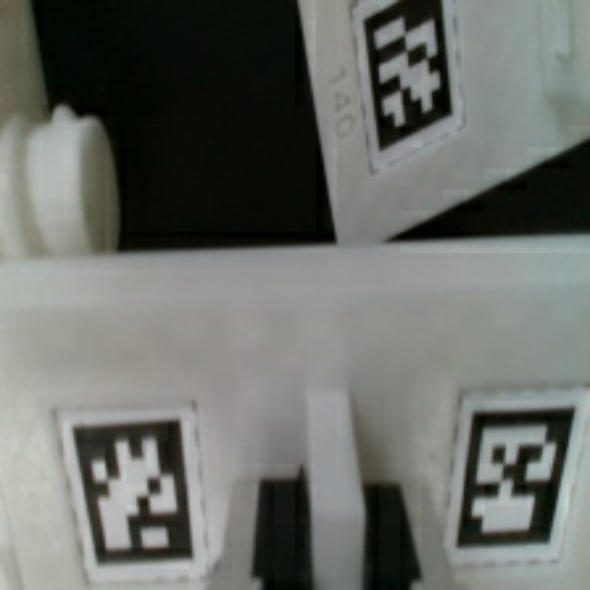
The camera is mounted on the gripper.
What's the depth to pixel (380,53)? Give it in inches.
4.3 in
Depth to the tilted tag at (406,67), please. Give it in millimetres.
110 mm
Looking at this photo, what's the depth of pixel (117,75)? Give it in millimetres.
123 mm
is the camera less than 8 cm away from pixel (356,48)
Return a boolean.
false
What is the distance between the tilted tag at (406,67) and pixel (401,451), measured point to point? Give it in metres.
0.060 m
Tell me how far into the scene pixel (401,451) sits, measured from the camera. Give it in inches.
3.1 in
